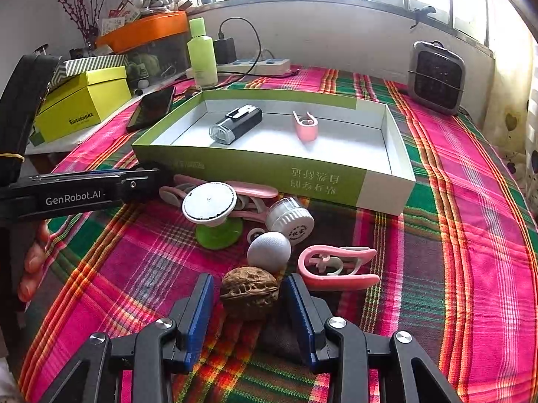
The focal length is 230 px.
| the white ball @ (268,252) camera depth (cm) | 12.1 |
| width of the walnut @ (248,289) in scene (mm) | 29 |
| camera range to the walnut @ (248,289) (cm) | 10.8 |
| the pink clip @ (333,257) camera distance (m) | 0.120 |
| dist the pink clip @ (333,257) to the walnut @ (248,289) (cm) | 5.0 |
